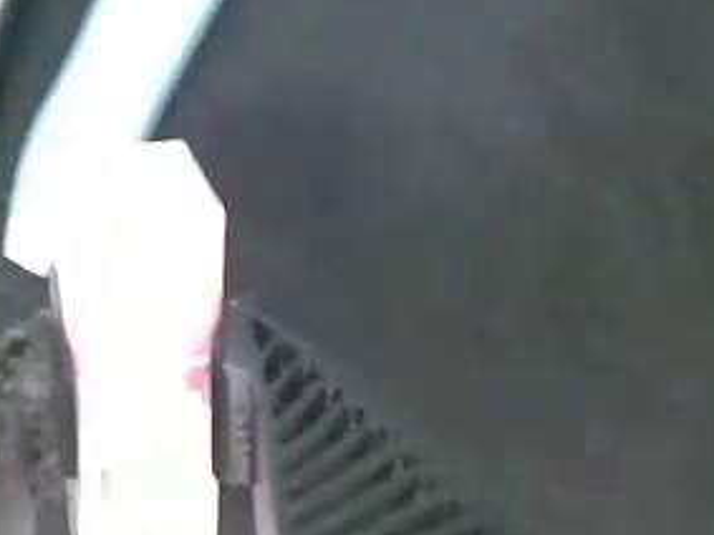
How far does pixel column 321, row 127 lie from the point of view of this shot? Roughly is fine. About 16 cm.
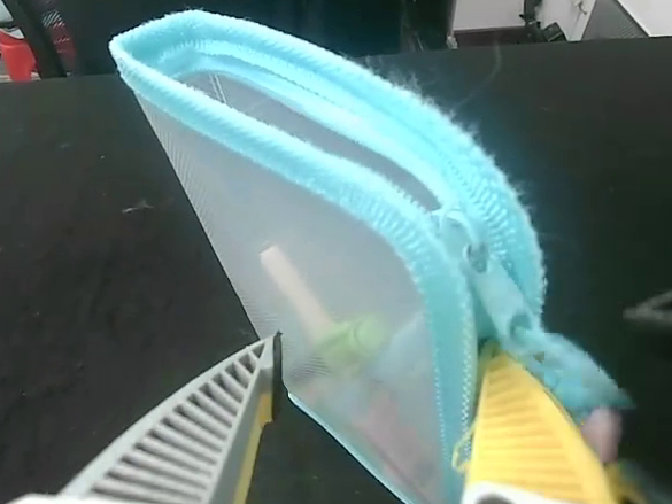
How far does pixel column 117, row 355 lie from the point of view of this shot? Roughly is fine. About 33 cm.
